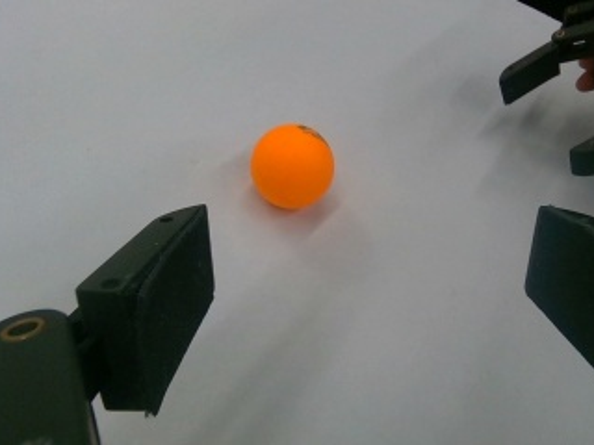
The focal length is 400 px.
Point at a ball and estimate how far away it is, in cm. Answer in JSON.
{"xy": [294, 165], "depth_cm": 18.0}
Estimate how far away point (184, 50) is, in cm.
25.9
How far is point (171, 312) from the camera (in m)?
0.078
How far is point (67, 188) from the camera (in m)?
0.184
